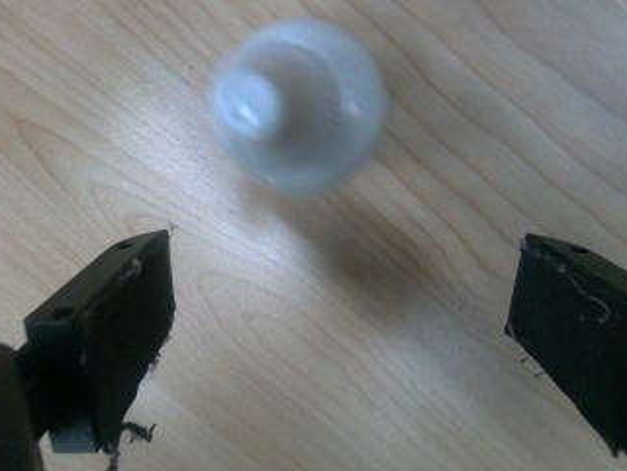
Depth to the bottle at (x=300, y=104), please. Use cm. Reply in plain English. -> The bottle at (x=300, y=104) appears at a camera distance of 12 cm.
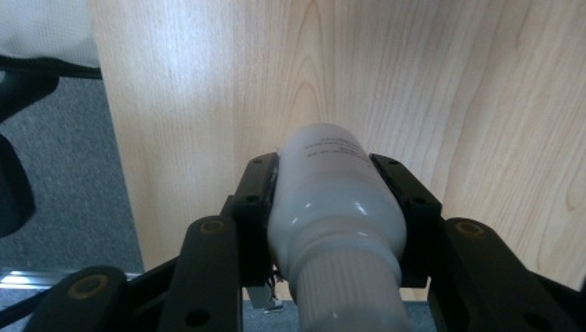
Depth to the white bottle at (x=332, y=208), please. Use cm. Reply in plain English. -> The white bottle at (x=332, y=208) appears at a camera distance of 7 cm.
